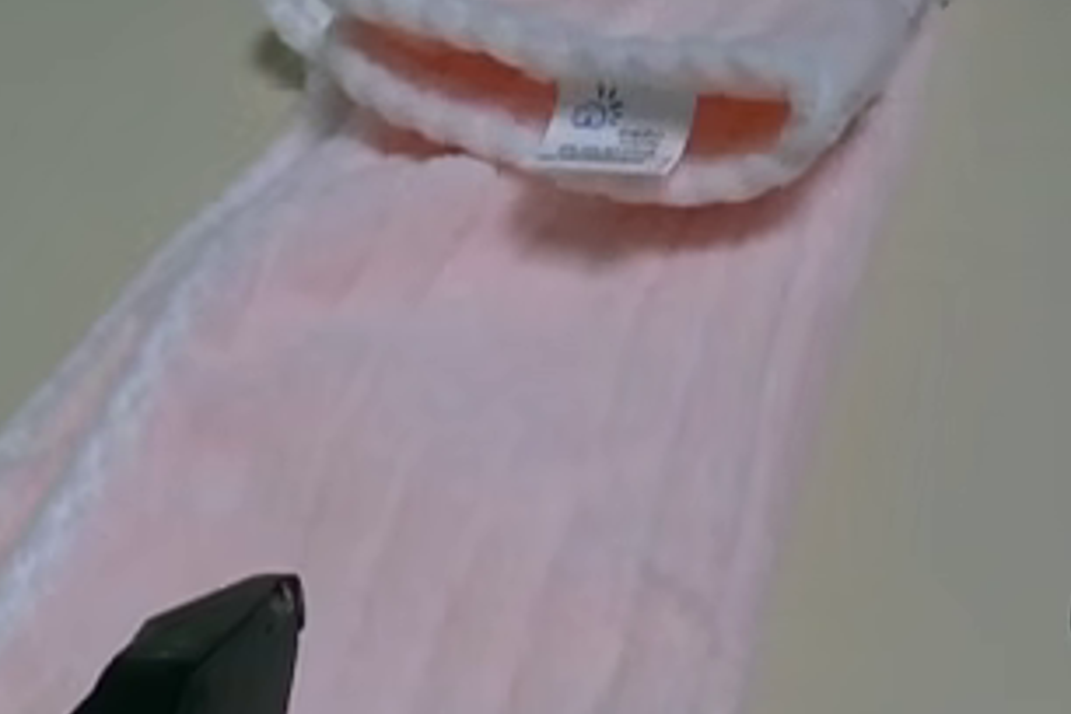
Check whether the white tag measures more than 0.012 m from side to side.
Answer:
yes
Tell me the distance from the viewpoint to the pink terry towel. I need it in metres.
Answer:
0.233
